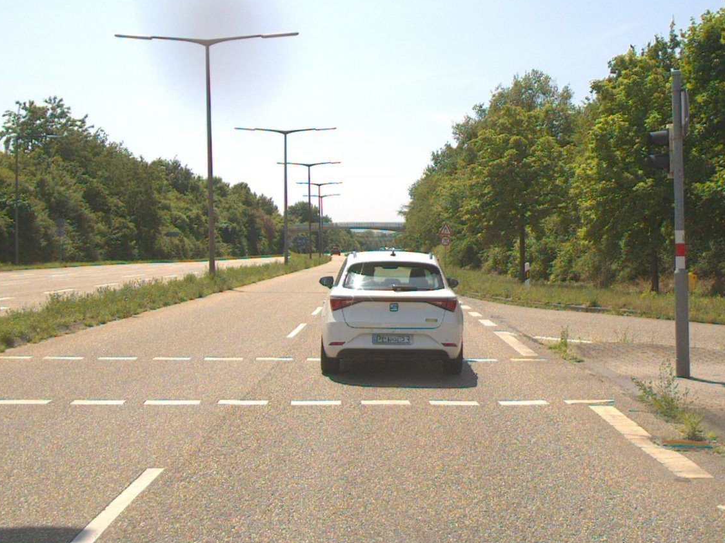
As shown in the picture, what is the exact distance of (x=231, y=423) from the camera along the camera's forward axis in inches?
354

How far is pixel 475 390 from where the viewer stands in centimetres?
1126

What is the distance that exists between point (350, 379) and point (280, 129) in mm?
58902

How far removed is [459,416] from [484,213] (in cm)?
3321

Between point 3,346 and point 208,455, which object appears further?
point 3,346

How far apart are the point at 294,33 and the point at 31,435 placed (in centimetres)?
3208

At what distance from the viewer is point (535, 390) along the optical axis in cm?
1115

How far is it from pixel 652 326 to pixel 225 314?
29.7ft

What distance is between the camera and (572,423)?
30.1 ft

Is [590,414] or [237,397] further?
[237,397]

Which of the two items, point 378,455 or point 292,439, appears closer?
point 378,455

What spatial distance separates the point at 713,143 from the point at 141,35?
21.3 meters

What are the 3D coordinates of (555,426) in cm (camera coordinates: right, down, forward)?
(167, 128, 899)

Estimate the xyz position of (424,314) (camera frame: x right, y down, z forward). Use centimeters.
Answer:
(69, 46, 1150)

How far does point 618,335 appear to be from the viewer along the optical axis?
1774cm

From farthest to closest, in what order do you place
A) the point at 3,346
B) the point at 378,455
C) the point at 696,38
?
1. the point at 696,38
2. the point at 3,346
3. the point at 378,455

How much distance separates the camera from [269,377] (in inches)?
479

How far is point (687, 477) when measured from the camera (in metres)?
6.96

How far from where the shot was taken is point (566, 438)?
8321 mm

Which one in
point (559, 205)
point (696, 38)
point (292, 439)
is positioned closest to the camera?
point (292, 439)

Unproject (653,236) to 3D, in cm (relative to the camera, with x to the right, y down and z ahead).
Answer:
(921, -107, 3266)

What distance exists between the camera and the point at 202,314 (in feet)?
75.6

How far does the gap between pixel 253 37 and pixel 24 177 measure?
137ft
